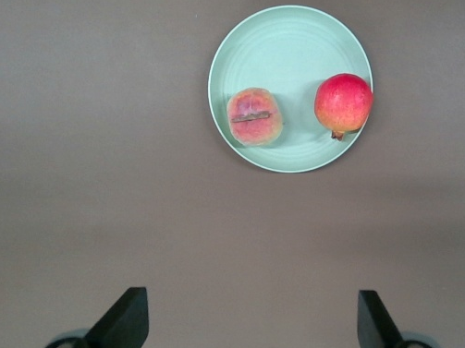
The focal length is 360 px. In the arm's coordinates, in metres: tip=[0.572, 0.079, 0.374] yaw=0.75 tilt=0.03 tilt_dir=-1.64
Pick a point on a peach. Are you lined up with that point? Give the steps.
Peach: at (255, 119)
Going straight down, the gripper lands at: (275, 174)
Gap right in the picture ≈ -0.021 m
Gap up in the picture ≈ 0.081 m
Picture right, in the arm's axes = (cos(yaw), sin(yaw)) = (cos(0.75), sin(0.75)) = (0.732, 0.682)
Picture up, in the arm's axes = (-sin(yaw), cos(yaw)) = (-0.682, 0.732)
Move = gap right × picture right + gap up × picture up = -0.021 × (0.732, 0.682) + 0.081 × (-0.682, 0.732) = (-0.071, 0.045) m
Goal = tip + move = (0.572, 0.079) + (-0.071, 0.045) = (0.501, 0.124) m
Length of the move = √((-0.071)² + 0.045²) = 0.084 m
Lined up (within 0.02 m)? 0.084 ≥ 0.02, so no
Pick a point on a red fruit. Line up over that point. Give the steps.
Red fruit: at (344, 99)
Going straight down, the gripper lands at: (275, 174)
Gap right in the picture ≈ 0.090 m
Gap up in the picture ≈ 0.104 m
Picture right, in the arm's axes = (cos(yaw), sin(yaw)) = (cos(0.75), sin(0.75)) = (0.732, 0.682)
Picture up, in the arm's axes = (-sin(yaw), cos(yaw)) = (-0.682, 0.732)
Move = gap right × picture right + gap up × picture up = 0.090 × (0.732, 0.682) + 0.104 × (-0.682, 0.732) = (-0.005, 0.138) m
Goal = tip + move = (0.572, 0.079) + (-0.005, 0.138) = (0.567, 0.217) m
Length of the move = √((-0.005)² + 0.138²) = 0.138 m
Lined up before moving (within 0.02 m)? 0.138 ≥ 0.02, so no
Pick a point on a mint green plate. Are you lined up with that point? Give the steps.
Mint green plate: at (284, 50)
Going straight down, the gripper lands at: (275, 174)
Gap right in the picture ≈ 0.016 m
Gap up in the picture ≈ 0.176 m
Picture right, in the arm's axes = (cos(yaw), sin(yaw)) = (cos(0.75), sin(0.75)) = (0.732, 0.682)
Picture up, in the arm's axes = (-sin(yaw), cos(yaw)) = (-0.682, 0.732)
Move = gap right × picture right + gap up × picture up = 0.016 × (0.732, 0.682) + 0.176 × (-0.682, 0.732) = (-0.108, 0.140) m
Goal = tip + move = (0.572, 0.079) + (-0.108, 0.140) = (0.464, 0.219) m
Length of the move = √((-0.108)² + 0.140²) = 0.177 m
Lined up (within 0.02 m)? 0.177 ≥ 0.02, so no
